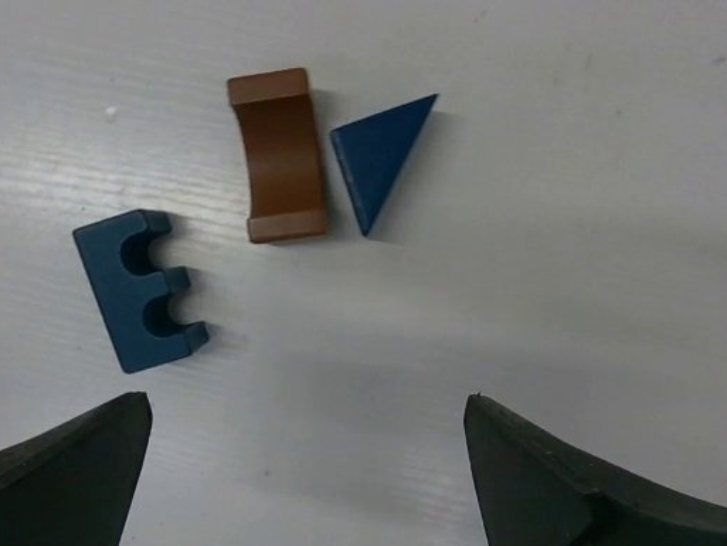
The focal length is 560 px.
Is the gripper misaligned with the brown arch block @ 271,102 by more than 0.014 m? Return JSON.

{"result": true}

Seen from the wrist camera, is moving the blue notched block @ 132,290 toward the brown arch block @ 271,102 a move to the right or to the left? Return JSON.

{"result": "right"}

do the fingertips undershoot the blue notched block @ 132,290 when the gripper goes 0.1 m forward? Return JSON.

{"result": false}

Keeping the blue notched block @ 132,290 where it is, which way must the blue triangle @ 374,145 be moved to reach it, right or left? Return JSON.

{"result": "left"}

